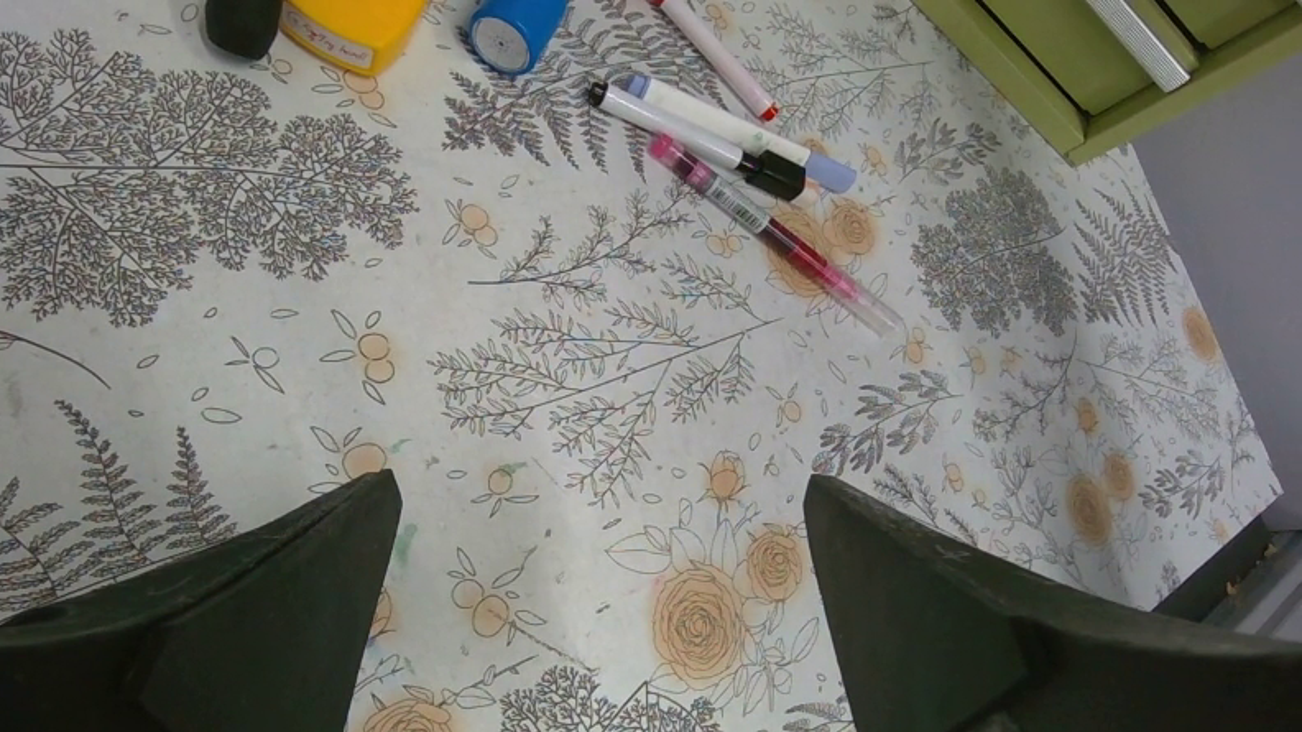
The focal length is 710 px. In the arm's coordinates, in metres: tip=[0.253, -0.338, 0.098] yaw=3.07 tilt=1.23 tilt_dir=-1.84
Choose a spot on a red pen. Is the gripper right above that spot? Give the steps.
Red pen: at (689, 168)
Going straight down, the gripper lands at: (470, 536)
Gap right in the image ≈ 0.081 m
Gap up in the image ≈ 0.155 m
Image right, in the arm's axes = (cos(yaw), sin(yaw)) = (cos(3.07), sin(3.07)) = (-0.997, 0.072)
Image up, in the arm's axes = (-sin(yaw), cos(yaw)) = (-0.072, -0.997)
Move = gap right × image right + gap up × image up = 0.081 × (-0.997, 0.072) + 0.155 × (-0.072, -0.997) = (-0.092, -0.149) m
Goal = tip + move = (0.253, -0.338) + (-0.092, -0.149) = (0.161, -0.487) m
Distance to move = √((-0.092)² + (-0.149)²) = 0.175 m
Lined up (within 0.02 m)? 0.175 ≥ 0.02, so no
